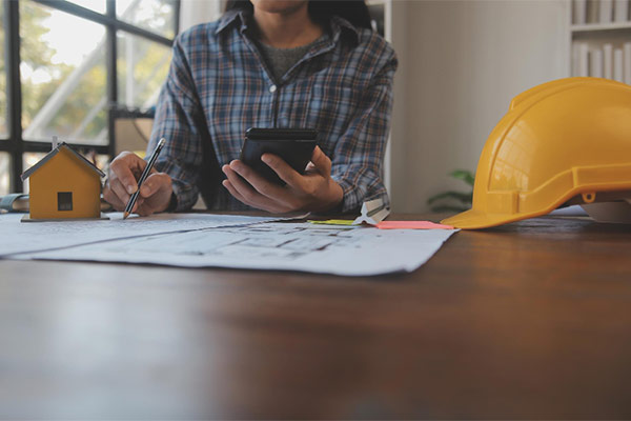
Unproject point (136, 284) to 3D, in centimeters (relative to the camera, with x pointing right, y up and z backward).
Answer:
(-10, -4, -28)

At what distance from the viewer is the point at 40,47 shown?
2.40 metres

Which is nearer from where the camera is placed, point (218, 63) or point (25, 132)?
point (218, 63)

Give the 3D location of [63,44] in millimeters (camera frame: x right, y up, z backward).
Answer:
(-1243, 818, -2500)

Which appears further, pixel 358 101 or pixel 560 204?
pixel 358 101

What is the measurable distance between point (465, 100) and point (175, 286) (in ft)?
9.25

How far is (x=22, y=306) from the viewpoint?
231 mm

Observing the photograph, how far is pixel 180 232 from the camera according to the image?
54cm

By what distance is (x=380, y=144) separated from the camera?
1.25 meters

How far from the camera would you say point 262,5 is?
4.09ft

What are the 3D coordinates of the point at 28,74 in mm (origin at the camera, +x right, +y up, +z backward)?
(-1304, 620, -2305)

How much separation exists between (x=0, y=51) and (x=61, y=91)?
61 cm

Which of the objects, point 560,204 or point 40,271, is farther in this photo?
point 560,204

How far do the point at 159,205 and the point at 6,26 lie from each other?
165 cm

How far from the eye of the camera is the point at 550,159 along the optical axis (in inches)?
22.5

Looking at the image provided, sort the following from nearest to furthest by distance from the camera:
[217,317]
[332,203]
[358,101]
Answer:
1. [217,317]
2. [332,203]
3. [358,101]

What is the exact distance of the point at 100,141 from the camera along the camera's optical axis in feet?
8.81

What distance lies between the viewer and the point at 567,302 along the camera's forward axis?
0.24 meters

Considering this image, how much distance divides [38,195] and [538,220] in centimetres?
73

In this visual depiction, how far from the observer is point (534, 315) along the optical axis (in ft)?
0.71

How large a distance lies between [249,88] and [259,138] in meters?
0.73

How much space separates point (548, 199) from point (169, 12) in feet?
9.74

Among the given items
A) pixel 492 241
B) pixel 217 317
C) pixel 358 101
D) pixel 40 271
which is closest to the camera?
pixel 217 317
